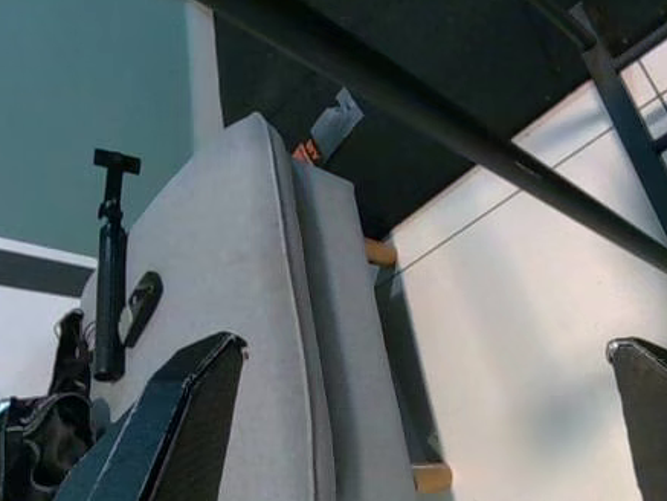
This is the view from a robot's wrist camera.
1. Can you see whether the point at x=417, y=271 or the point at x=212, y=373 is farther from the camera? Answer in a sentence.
The point at x=417, y=271 is the more distant one.
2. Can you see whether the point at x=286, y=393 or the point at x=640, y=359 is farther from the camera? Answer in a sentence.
The point at x=286, y=393 is the more distant one.
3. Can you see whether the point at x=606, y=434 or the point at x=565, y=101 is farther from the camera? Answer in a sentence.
The point at x=565, y=101 is the more distant one.
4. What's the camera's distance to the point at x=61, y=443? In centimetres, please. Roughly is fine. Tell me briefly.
Depth: 89 cm.
